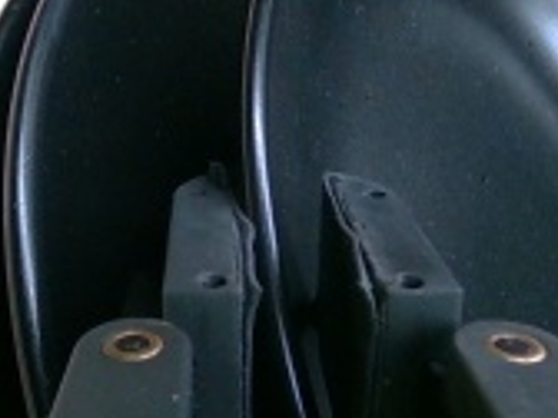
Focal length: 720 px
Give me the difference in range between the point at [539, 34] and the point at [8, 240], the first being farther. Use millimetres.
~148 mm.
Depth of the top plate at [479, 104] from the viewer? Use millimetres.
~215 mm.
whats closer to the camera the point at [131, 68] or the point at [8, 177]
The point at [8, 177].
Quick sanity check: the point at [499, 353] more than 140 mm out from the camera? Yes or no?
No.
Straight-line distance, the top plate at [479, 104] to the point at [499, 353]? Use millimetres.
~154 mm.
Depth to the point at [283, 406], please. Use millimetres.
~88 mm.
